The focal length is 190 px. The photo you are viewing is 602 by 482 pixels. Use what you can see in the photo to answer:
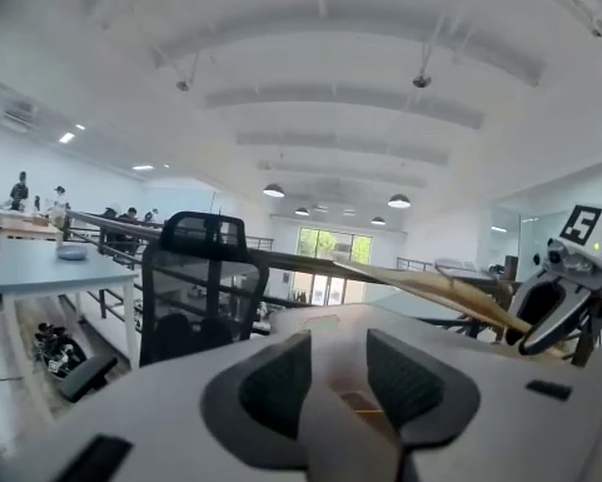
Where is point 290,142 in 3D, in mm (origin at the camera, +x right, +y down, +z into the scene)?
(-316, -2503, 4518)

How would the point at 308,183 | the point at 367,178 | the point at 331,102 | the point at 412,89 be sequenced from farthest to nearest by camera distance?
1. the point at 308,183
2. the point at 367,178
3. the point at 331,102
4. the point at 412,89

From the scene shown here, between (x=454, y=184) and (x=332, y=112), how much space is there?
3172 millimetres

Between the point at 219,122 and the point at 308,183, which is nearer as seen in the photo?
the point at 219,122

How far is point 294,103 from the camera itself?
3226mm

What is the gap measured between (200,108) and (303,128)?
236.1cm

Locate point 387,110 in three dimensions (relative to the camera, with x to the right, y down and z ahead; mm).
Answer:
(1483, -2408, 2786)

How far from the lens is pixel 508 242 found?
110.90 inches

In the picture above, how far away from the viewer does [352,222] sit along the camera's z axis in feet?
22.215

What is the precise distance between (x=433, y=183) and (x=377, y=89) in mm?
3435

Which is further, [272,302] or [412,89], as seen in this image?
[412,89]

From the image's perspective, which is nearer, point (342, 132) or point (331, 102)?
point (331, 102)

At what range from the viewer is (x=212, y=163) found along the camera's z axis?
15.012ft

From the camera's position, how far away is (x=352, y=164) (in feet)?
16.667

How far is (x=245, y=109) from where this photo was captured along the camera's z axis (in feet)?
11.903

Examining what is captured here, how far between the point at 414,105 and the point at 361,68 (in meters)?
1.190

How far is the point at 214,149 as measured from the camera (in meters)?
4.466

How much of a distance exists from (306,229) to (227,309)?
6.535 metres

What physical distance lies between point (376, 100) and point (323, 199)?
450.7 cm

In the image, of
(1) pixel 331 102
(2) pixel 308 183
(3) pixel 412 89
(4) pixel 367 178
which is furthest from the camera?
(2) pixel 308 183

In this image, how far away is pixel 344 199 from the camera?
22.365 ft

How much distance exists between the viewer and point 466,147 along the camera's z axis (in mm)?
2812

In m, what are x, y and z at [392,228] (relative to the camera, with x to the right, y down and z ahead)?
(3.317, -0.464, 6.344)
